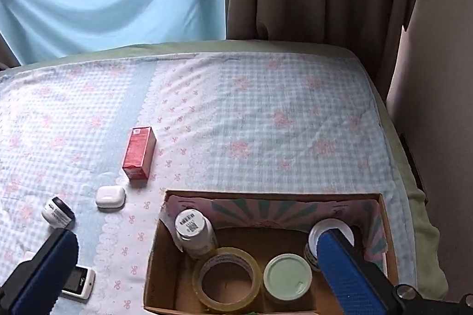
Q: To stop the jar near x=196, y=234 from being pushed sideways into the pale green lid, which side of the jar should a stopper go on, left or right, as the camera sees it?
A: right
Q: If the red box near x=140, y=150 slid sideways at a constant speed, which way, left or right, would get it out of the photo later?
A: right
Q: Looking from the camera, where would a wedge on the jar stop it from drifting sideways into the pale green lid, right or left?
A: right
